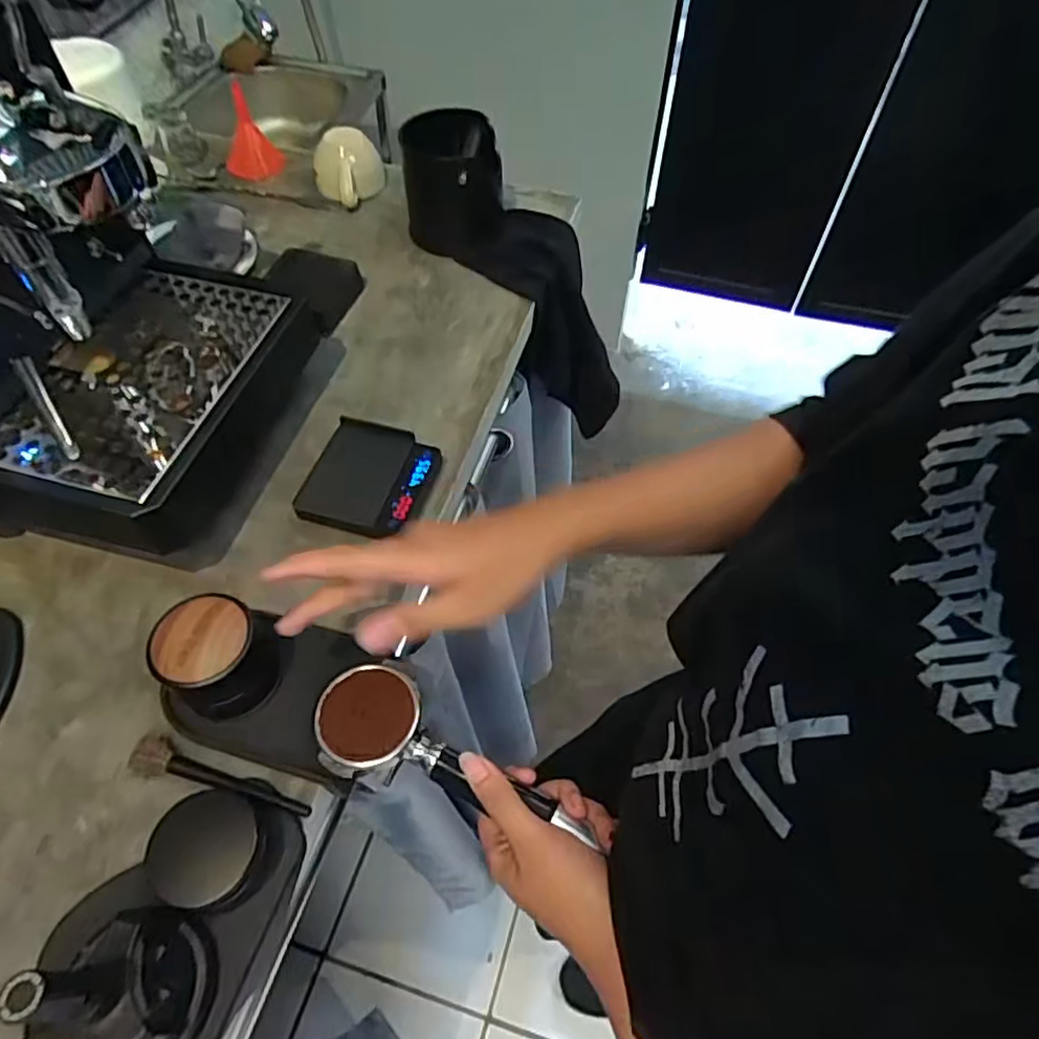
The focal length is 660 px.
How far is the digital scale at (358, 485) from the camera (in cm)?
55.6
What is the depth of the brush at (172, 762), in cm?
42.8
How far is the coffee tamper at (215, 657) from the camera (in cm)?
44.3
